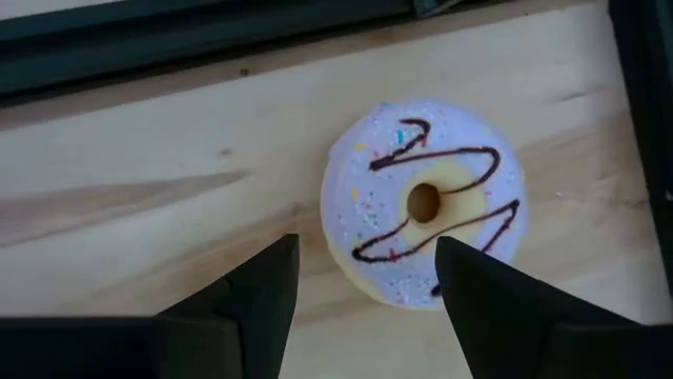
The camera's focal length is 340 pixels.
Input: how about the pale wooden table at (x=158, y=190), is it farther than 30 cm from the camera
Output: No.
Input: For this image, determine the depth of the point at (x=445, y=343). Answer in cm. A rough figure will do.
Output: 16 cm.
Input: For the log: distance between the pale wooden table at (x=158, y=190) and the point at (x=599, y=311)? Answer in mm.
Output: 144 mm.
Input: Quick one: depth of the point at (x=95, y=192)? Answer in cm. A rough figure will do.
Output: 13 cm.
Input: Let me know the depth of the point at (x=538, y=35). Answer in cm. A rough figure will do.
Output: 17 cm.
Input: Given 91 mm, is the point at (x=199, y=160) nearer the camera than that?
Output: No.
